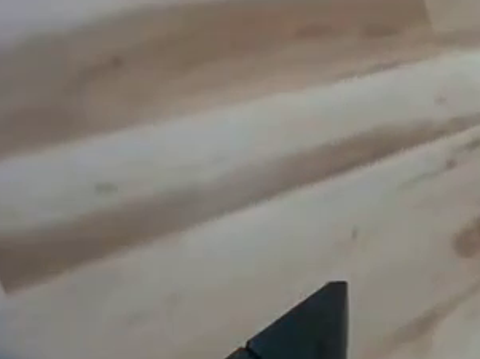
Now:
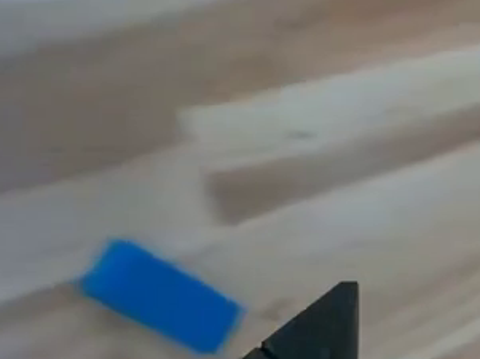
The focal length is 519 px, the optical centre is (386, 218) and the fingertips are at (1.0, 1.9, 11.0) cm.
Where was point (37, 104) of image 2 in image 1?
out of view
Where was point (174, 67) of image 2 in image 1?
out of view
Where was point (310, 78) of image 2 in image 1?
[117, 128]
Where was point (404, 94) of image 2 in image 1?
[226, 141]
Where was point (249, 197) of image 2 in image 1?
[30, 260]
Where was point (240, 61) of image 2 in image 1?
[28, 112]
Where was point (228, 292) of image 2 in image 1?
out of view
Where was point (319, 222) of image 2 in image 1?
[124, 280]
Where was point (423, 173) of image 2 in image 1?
[248, 220]
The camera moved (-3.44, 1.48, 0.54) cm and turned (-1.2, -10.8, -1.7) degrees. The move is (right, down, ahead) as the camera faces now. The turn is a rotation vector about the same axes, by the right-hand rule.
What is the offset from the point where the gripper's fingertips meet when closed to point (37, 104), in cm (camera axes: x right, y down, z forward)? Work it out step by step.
Match in image 1: out of view, so can't triangulate
Estimated depth ≈ 16.6 cm
Right of the camera = (x - centre x) · depth / focal length = (37 - 386) · 16.6 / 519 = -11.2 cm
Down from the camera = (y - centre y) · depth / focal length = (104 - 218) · 16.6 / 519 = -3.6 cm
Offset = (right, down, depth) - fingertips = (-11.2, -3.6, 16.6) - (1.0, 1.9, 11.0) = (-12.2, -5.5, 5.6) cm
Between the fingers? no
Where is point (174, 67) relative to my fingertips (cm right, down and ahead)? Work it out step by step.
Match in image 1: out of view, so can't triangulate
Estimated depth ≈ 18.4 cm
Right of the camera = (x - centre x) · depth / focal length = (174 - 386) · 18.4 / 519 = -7.5 cm
Down from the camera = (y - centre y) · depth / focal length = (67 - 218) · 18.4 / 519 = -5.4 cm
Offset = (right, down, depth) - fingertips = (-7.5, -5.4, 18.4) - (1.0, 1.9, 11.0) = (-8.5, -7.3, 7.4) cm
Between the fingers? no
